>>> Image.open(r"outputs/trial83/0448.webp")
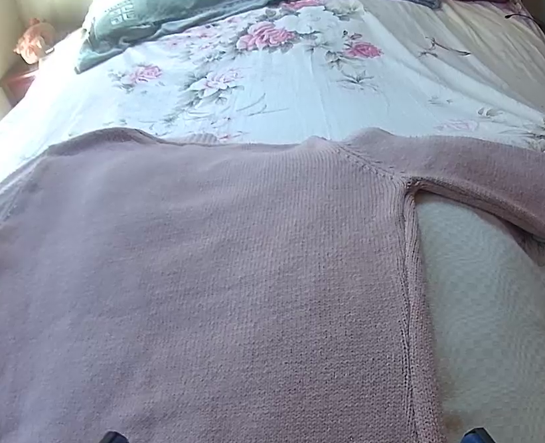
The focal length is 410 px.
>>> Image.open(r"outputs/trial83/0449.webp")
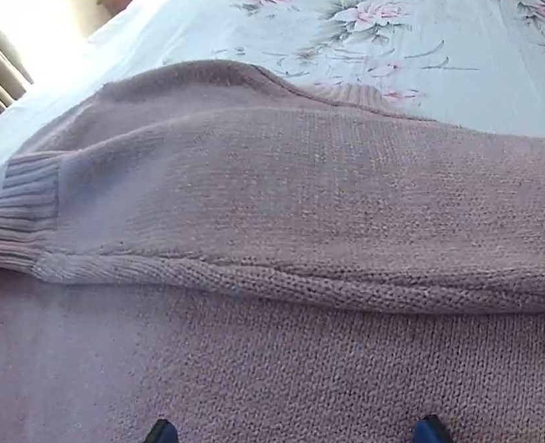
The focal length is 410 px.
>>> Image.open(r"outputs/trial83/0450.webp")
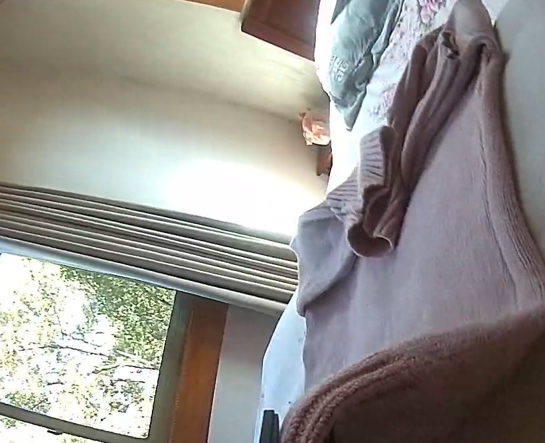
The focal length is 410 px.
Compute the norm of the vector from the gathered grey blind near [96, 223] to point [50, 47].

Estimated: 129.1 cm.

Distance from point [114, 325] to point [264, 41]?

Somewhere around 148.4 cm.

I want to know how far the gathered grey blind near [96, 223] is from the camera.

I'd estimate 151.4 cm.

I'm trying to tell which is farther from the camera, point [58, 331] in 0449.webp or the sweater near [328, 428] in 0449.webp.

The more distant is point [58, 331] in 0449.webp.

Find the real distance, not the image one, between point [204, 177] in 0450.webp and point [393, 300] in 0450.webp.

Best guess: 169.3 cm.

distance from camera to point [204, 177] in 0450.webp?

193.5 cm.

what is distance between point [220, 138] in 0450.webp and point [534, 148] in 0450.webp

It comes to 204.2 cm.

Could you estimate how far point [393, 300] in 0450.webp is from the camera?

Around 32.1 cm.

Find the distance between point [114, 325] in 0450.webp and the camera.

Approximately 154.8 cm.

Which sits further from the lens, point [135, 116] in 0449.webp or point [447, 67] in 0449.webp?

Point [447, 67] in 0449.webp is deeper.

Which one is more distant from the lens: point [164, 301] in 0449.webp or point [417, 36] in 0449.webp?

Point [417, 36] in 0449.webp, I'd say.

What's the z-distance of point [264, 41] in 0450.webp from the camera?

It's 189.8 cm away.

